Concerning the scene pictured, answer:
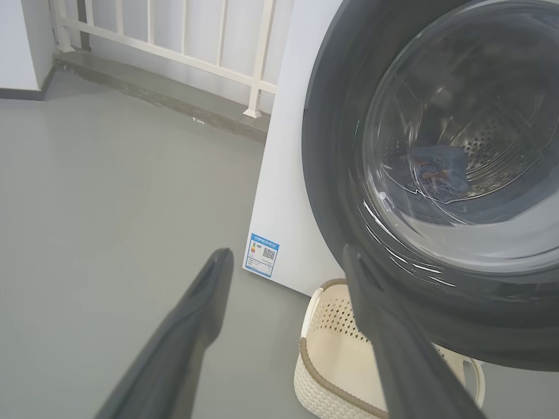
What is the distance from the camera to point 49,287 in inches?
22.34

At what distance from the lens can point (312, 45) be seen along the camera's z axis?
40.7 centimetres

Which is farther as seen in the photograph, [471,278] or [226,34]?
[226,34]

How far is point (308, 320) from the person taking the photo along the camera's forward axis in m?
0.44

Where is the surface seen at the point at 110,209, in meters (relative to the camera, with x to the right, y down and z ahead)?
(-0.454, 0.001, 0.788)

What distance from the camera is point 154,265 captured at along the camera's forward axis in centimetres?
66.5

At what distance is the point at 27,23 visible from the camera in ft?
3.72

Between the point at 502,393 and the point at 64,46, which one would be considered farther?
the point at 64,46

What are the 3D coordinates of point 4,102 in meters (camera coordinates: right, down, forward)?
(-1.112, -0.434, 1.176)

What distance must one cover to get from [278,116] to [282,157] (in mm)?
69

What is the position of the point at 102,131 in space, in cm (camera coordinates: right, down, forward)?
(-68.5, -30.3, 114.1)

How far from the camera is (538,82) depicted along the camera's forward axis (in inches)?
13.86

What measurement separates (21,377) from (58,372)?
0.05 m

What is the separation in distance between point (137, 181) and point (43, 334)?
52.4 centimetres

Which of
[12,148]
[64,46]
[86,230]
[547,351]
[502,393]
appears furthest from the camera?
[64,46]

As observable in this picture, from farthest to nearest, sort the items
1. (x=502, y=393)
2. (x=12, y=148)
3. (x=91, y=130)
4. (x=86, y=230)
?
(x=91, y=130) → (x=12, y=148) → (x=86, y=230) → (x=502, y=393)

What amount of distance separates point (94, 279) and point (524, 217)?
0.81 metres

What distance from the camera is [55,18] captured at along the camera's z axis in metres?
1.39

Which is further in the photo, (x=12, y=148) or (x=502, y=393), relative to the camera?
(x=12, y=148)

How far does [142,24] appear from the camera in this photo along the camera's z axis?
1337 mm

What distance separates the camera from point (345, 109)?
415 millimetres

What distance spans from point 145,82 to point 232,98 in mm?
419

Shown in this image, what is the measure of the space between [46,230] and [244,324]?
525 millimetres
